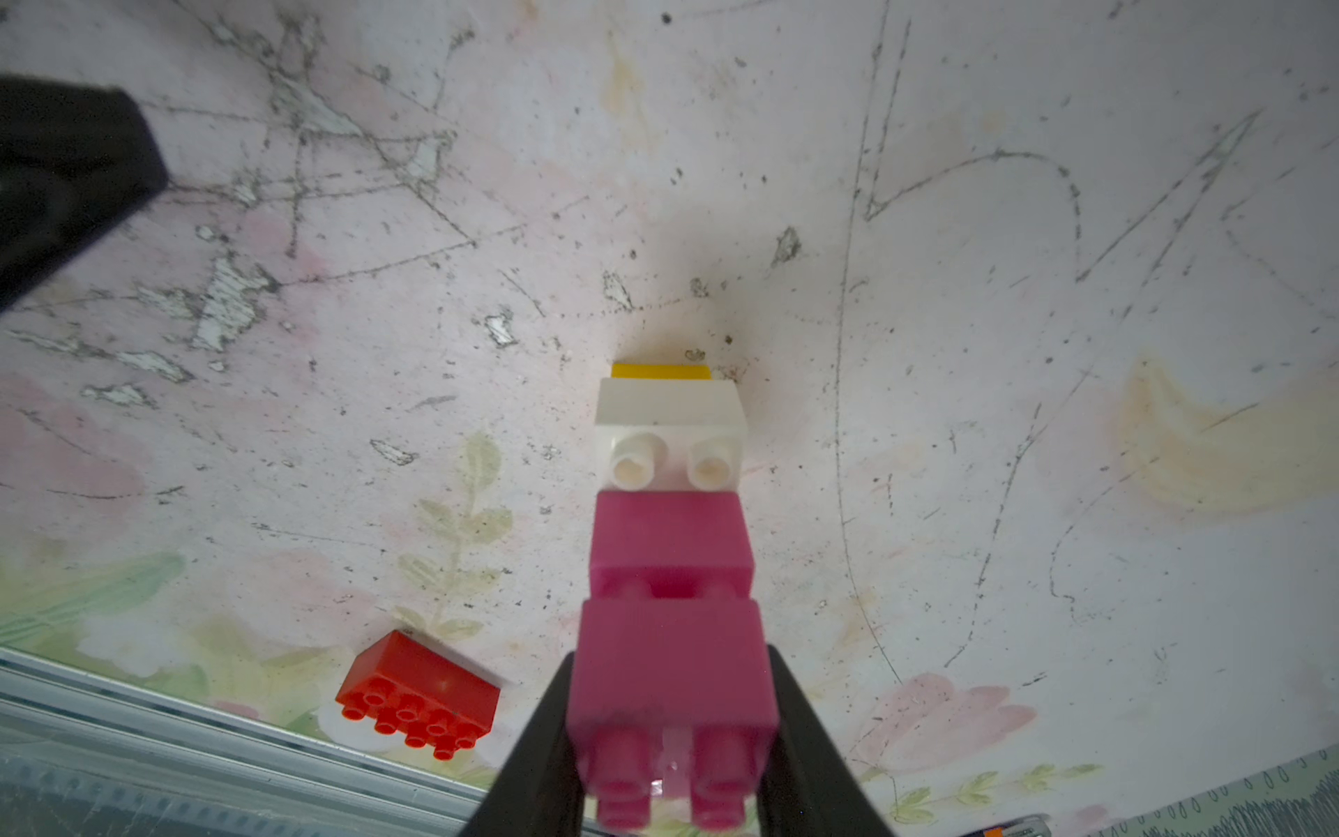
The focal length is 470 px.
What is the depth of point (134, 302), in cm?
13.6
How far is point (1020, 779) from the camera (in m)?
0.321
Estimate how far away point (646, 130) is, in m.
0.119
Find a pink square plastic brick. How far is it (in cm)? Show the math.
Location: (671, 547)
Edge pixels: (592, 544), (750, 545)
Span in pixels = √((750 - 592)² + (545 - 544)²) = 158 px
Real span ≈ 3.1 cm
Depth = focal length · real span / span in pixels = 470 · 3.1 / 158 = 9.2 cm
